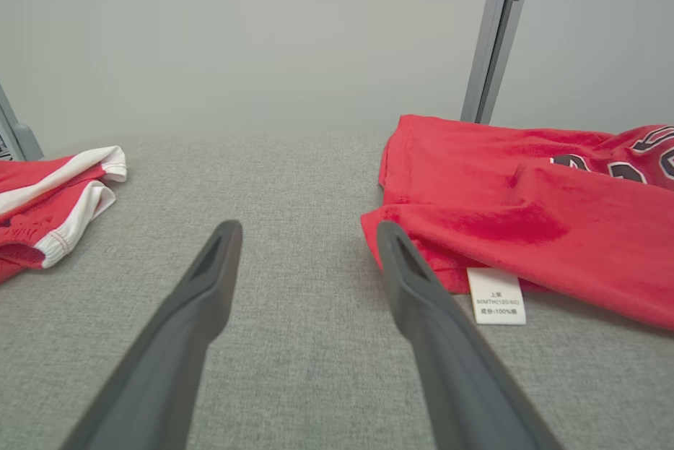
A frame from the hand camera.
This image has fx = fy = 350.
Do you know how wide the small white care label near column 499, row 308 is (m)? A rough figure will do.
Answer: ~0.03 m
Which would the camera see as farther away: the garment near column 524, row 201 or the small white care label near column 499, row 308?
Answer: The garment
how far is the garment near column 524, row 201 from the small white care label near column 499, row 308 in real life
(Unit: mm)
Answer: ~72 mm
